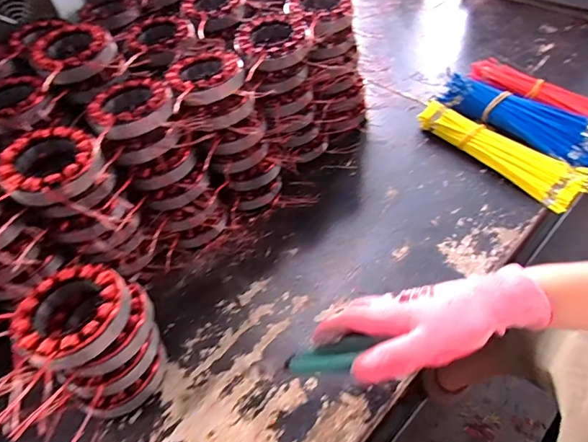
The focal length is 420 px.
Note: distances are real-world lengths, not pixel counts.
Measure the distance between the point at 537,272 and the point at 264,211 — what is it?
347 mm

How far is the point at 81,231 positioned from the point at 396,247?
0.346 meters

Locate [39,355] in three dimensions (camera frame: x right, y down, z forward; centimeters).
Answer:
(-19.3, 10.2, 32.6)

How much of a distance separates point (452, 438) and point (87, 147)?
85.8cm

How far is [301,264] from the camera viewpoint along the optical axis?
50.8cm

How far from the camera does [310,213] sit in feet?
1.838

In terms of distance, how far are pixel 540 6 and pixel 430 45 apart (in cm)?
23.9

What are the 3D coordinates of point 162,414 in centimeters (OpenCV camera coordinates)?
(-12.4, 18.3, 40.6)

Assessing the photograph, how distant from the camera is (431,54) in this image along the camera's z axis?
2.675 feet

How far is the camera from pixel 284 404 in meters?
0.400

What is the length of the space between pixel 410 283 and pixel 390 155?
0.713ft

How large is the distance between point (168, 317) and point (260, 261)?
0.122m

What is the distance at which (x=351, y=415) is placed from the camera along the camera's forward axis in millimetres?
384

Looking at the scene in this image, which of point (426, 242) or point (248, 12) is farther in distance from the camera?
point (248, 12)

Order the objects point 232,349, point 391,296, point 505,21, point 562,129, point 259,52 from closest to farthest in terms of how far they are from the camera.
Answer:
point 391,296 → point 232,349 → point 259,52 → point 562,129 → point 505,21

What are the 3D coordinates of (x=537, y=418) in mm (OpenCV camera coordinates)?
(497, 402, 857)

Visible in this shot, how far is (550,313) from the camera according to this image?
29.7 centimetres

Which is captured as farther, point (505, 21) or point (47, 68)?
point (505, 21)

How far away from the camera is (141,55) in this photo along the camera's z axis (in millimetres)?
505

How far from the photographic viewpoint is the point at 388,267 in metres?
0.488

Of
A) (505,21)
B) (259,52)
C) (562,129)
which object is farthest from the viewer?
(505,21)

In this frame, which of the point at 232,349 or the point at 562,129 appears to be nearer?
the point at 232,349

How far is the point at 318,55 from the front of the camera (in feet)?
1.839
